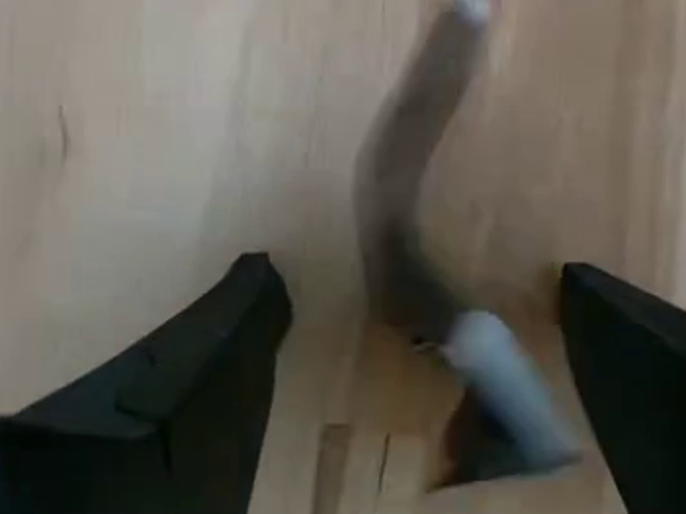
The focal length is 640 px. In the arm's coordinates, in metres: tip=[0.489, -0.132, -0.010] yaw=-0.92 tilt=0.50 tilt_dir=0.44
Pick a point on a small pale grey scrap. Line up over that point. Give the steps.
Small pale grey scrap: pixel (511, 397)
Spot straight below the gripper: (426, 292)
Gap right in the picture ≈ 0.012 m
Gap up in the picture ≈ -0.017 m
Picture right, in the arm's axes = (cos(yaw), sin(yaw)) = (cos(-0.92), sin(-0.92)) = (0.606, -0.796)
Picture up, in the arm's axes = (-sin(yaw), cos(yaw)) = (0.796, 0.606)
Move = gap right × picture right + gap up × picture up = 0.012 × (0.606, -0.796) + (-0.017) × (0.796, 0.606) = (-0.006, -0.020) m
Goal = tip + move = (0.489, -0.132) + (-0.006, -0.020) = (0.483, -0.152) m
Length of the move = √((-0.006)² + (-0.020)²) = 0.021 m
Already lined up (within 0.02 m)? 0.021 ≥ 0.02, so no
